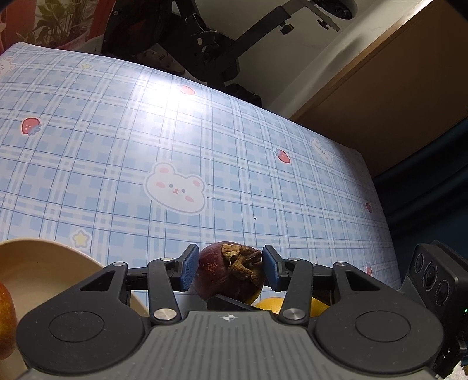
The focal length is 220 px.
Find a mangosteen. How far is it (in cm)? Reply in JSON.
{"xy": [231, 273], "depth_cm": 13.8}
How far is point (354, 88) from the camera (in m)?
0.42
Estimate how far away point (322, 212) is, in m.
0.32
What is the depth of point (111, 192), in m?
0.18
